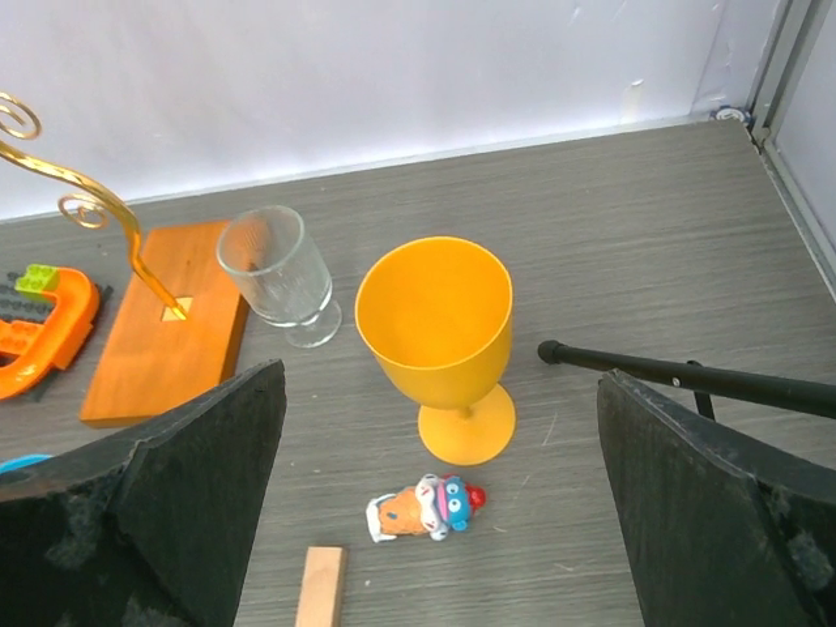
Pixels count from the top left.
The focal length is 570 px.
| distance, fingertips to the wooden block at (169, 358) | 16in |
